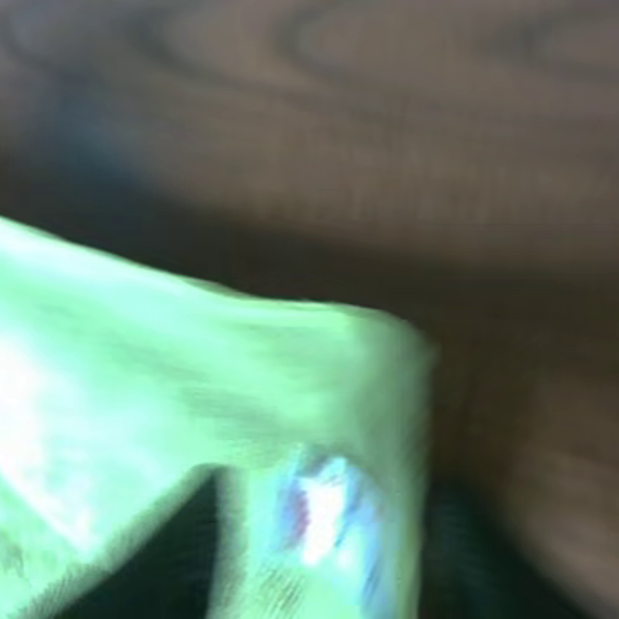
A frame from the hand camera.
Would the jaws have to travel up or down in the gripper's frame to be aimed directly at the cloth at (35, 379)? down
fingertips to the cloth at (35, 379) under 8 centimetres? no
